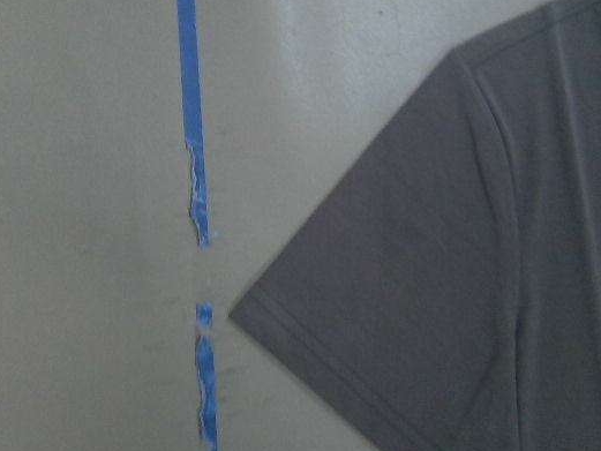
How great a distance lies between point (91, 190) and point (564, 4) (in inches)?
13.30

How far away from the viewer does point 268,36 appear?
1.050 feet

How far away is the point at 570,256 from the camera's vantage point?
13.45 inches

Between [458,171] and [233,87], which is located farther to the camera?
[458,171]

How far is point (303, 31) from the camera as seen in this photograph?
0.326 m

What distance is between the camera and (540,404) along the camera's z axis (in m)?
0.320

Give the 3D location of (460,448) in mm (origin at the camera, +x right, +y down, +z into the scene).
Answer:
(92, 128, 305)

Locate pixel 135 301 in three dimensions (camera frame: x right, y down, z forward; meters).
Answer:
(-0.086, 0.040, 0.280)

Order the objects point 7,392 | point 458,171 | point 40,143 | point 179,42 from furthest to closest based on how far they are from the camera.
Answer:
point 458,171, point 179,42, point 40,143, point 7,392

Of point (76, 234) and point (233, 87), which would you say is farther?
point (233, 87)

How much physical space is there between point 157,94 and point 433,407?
0.236 metres

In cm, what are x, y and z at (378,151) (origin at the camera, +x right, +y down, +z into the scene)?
(4.8, -4.5, 32.4)

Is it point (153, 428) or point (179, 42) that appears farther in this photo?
point (179, 42)

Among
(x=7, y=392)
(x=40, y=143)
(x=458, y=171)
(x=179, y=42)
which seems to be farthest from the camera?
(x=458, y=171)

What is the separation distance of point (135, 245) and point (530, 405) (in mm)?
247

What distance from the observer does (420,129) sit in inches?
13.12

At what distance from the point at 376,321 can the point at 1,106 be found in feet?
0.761

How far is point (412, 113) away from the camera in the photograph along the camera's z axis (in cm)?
33.4

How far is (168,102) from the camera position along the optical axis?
0.985ft

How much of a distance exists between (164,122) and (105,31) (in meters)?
0.060

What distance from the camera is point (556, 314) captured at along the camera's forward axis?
33.3cm

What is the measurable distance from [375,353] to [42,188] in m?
0.200

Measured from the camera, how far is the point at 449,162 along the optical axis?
33.4 cm
